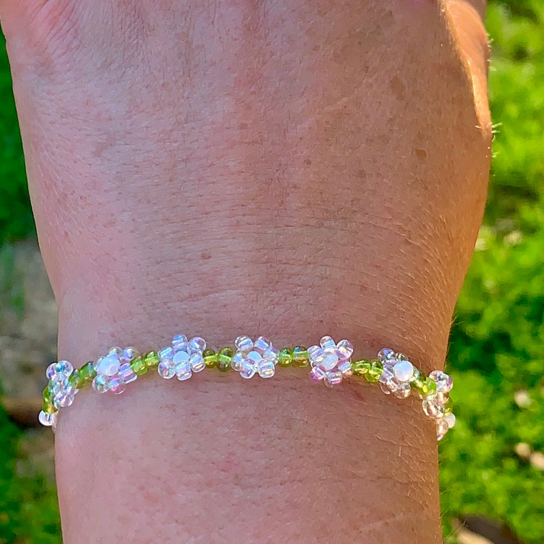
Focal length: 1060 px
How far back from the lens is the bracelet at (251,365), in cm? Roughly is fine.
The z-distance from the camera to the bracelet at (251,365) is 15 cm.

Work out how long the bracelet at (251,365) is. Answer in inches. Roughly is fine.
Measured end to end, the bracelet at (251,365) is approximately 2 in.

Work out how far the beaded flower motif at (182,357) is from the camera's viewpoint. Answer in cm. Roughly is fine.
Along the camera's viewing axis, the beaded flower motif at (182,357) is 15 cm out.

